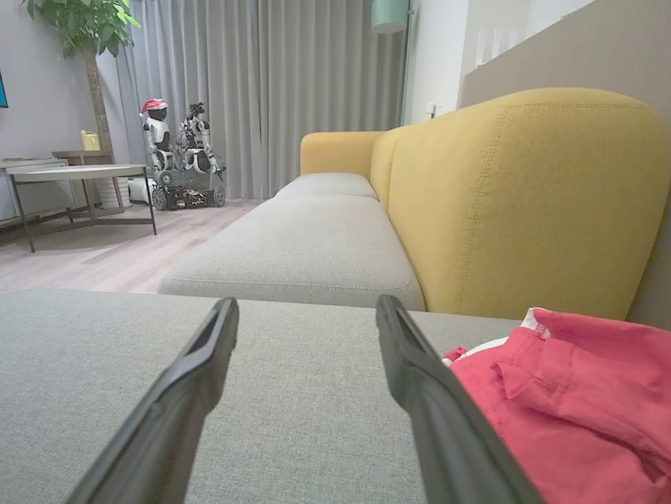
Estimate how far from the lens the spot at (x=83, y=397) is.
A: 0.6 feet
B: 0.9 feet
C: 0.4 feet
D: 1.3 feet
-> B
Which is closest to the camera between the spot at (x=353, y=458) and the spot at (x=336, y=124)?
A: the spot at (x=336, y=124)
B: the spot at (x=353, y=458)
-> B
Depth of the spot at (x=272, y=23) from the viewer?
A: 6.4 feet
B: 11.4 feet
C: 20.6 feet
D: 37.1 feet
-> B
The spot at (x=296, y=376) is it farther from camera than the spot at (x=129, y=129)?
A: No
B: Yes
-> A
